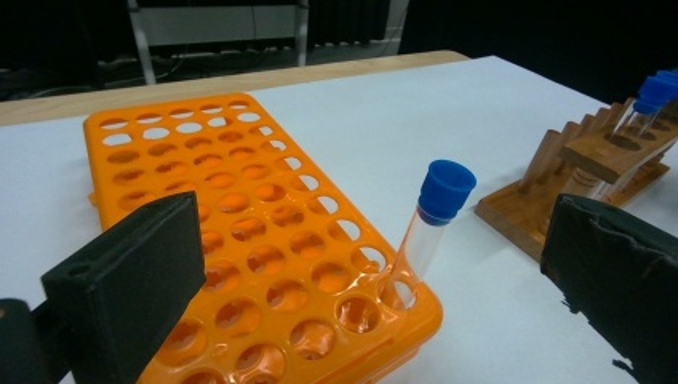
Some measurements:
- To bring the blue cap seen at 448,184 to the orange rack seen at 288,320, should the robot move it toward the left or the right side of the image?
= left
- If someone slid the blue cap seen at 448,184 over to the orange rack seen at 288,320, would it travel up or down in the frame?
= down
